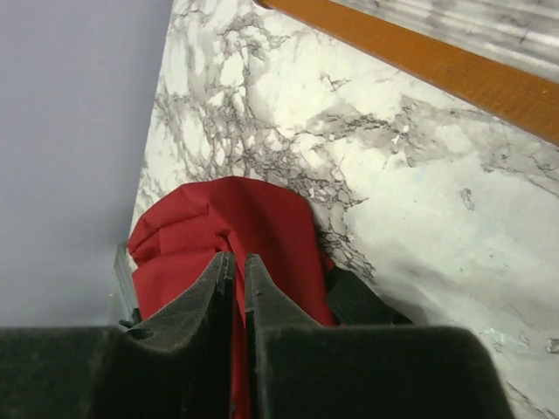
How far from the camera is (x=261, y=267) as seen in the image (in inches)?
4.79

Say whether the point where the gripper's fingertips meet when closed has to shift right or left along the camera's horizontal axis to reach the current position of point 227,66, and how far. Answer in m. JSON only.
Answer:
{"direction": "left", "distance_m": 0.046}

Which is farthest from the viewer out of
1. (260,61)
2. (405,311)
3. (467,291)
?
(260,61)

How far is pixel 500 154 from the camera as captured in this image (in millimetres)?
199

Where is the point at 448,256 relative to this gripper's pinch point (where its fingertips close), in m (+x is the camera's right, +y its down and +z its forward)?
(0.111, 0.007, 0.071)

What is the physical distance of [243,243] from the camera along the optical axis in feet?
0.92

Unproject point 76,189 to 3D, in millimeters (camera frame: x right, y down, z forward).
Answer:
(-404, -39, 724)

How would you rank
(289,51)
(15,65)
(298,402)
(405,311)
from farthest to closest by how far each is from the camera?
(15,65), (289,51), (405,311), (298,402)

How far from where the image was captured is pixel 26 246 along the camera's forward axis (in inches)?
28.72

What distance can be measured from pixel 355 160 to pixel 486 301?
0.406 ft

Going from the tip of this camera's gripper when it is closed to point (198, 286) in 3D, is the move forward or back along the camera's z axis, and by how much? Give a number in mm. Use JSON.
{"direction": "back", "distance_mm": 44}

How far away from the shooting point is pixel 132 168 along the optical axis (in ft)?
2.49

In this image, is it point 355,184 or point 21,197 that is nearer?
point 355,184

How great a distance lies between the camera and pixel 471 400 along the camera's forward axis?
1.24 inches

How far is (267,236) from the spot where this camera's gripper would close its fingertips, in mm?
138

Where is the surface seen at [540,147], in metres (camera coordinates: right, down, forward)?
(0.123, -0.029, 0.186)

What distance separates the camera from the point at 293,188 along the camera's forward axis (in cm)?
33.4

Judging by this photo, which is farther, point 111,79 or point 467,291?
point 111,79

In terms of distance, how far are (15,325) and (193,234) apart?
731 millimetres

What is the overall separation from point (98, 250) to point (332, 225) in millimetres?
689

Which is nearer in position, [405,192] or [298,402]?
[298,402]

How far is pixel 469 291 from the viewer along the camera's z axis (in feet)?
0.69

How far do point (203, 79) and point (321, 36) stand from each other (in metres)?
0.23

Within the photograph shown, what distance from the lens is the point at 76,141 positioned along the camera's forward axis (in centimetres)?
68.1

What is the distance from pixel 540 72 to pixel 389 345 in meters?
0.20

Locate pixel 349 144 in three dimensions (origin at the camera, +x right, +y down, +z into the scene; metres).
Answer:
(0.051, -0.048, 0.283)

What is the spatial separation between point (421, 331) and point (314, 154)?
28.4 centimetres
